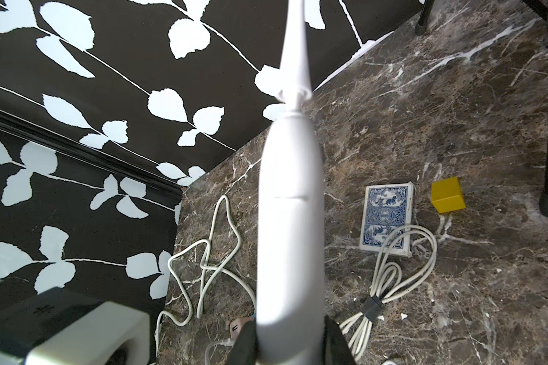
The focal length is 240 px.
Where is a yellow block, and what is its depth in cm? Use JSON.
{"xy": [446, 195], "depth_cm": 28.4}
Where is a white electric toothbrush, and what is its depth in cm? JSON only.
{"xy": [290, 313], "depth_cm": 6.9}
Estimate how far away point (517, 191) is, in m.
0.267
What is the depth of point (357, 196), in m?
0.396
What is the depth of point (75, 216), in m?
0.649
